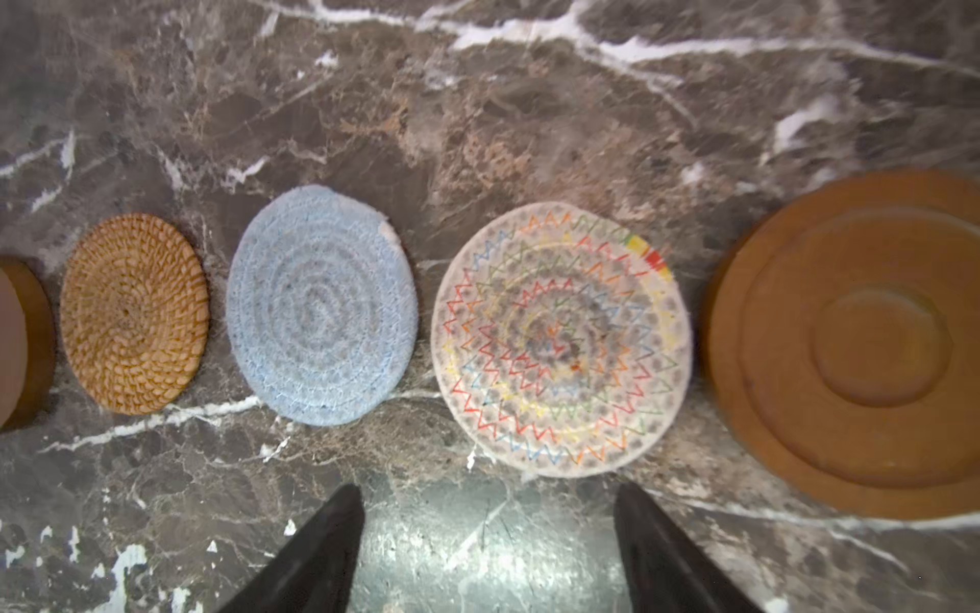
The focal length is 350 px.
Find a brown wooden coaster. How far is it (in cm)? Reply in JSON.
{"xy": [842, 313], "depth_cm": 11.9}
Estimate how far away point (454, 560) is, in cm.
15.9
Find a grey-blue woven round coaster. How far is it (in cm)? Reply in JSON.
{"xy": [321, 288], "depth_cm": 16.6}
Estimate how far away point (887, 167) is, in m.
0.12
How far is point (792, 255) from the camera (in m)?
0.12
